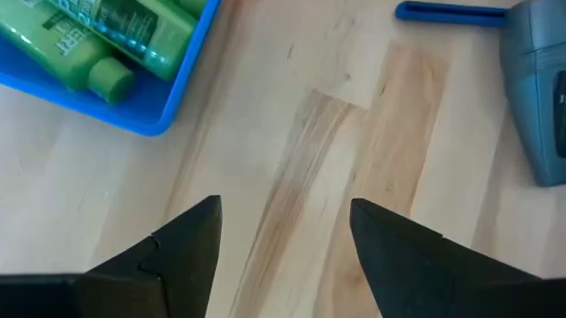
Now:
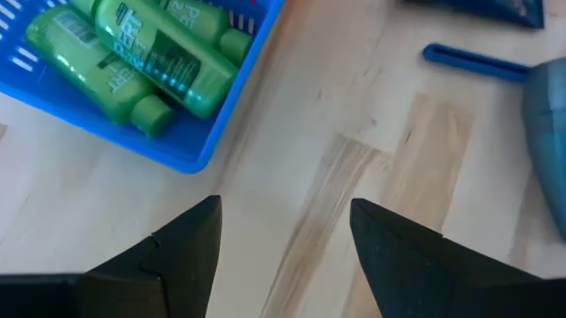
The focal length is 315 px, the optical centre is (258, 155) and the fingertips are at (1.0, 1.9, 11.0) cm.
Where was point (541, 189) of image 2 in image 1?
[517, 132]
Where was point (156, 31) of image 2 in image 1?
out of view
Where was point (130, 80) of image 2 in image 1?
[82, 42]
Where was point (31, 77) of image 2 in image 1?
out of view
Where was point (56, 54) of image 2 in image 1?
out of view
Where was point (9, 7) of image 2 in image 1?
out of view
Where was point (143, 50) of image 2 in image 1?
[92, 5]
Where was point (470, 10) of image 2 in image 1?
out of view
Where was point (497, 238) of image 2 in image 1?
[472, 186]
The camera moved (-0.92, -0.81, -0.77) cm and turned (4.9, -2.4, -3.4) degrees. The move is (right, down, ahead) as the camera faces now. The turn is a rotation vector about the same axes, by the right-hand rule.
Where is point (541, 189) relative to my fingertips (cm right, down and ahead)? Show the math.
Same point in image 1: (517, 132)
Lens distortion: small, but the point shifts too little to triangulate reliably
Depth by eye ≈ 21.5 cm
Right of the camera ≈ 19.6 cm
Down from the camera ≈ 2.4 cm
Offset = (right, down, depth) − fingertips = (19.6, 2.4, 21.5) − (1.0, 1.9, 11.0) = (18.6, 0.5, 10.5) cm
Would the fingertips close on that exact spot? no
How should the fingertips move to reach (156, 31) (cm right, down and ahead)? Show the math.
Same point in image 1: out of view, so can't triangulate
Depth by eye ≈ 17.3 cm
Right of the camera = (x − centre x) × depth ÷ focal length = (156 − 258) × 17.3 ÷ 315 = -5.6 cm
Down from the camera = (y − centre y) × depth ÷ focal length = (31 − 155) × 17.3 ÷ 315 = -6.8 cm
Offset = (right, down, depth) − fingertips = (-5.6, -6.8, 17.3) − (1.0, 1.9, 11.0) = (-6.6, -8.7, 6.3) cm
Would the fingertips close on that exact spot? no
